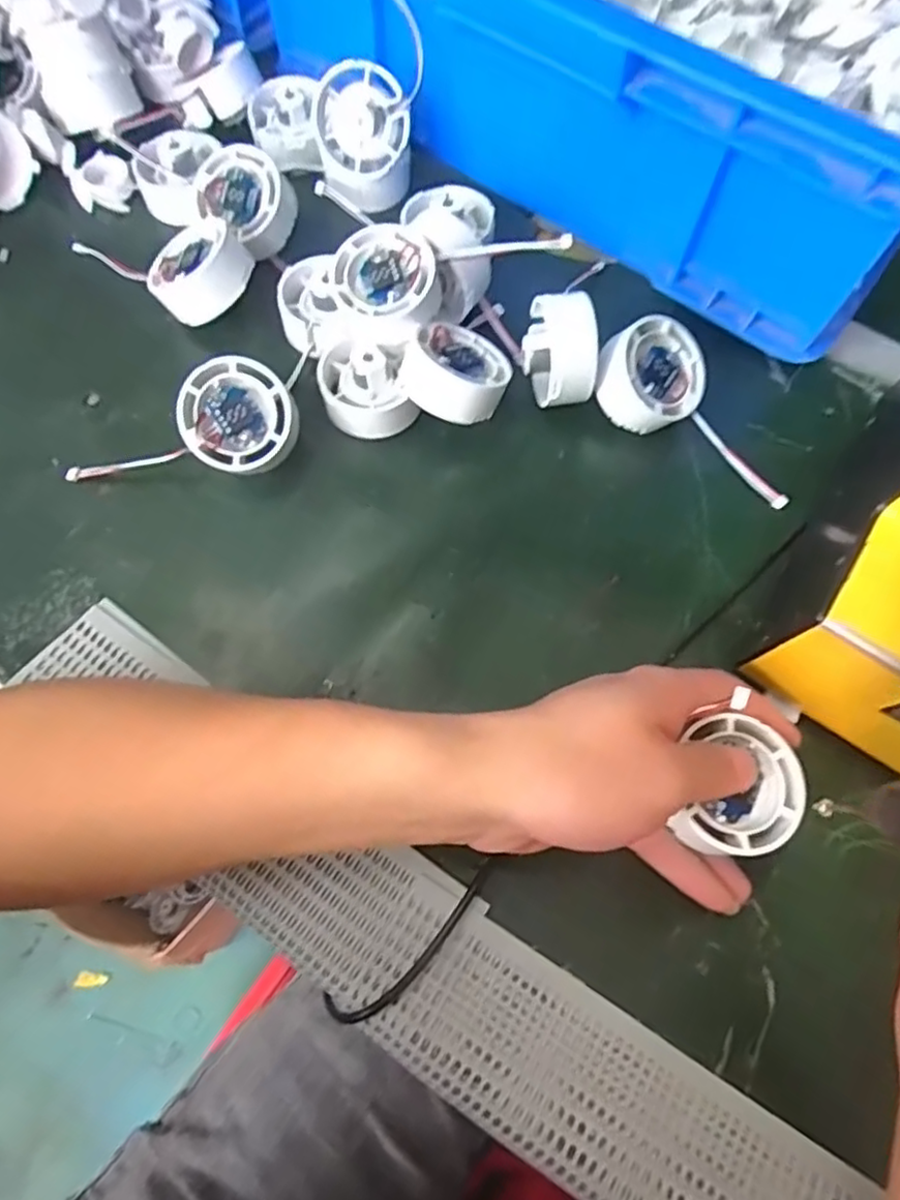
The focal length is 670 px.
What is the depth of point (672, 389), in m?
0.33
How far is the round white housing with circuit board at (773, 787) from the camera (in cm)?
26.9
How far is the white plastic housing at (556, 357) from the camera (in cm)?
35.1
